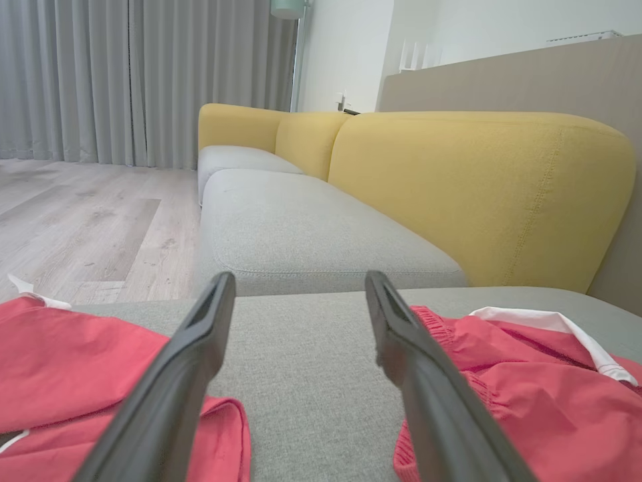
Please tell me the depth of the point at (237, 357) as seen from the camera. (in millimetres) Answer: 273 mm
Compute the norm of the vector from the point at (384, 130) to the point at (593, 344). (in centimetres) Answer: 105.2 cm
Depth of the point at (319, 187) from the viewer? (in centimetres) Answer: 127.5 cm
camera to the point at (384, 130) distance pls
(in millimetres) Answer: 1226 mm
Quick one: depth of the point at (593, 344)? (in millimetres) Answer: 295 mm
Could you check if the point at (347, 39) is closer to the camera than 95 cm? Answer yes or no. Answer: No
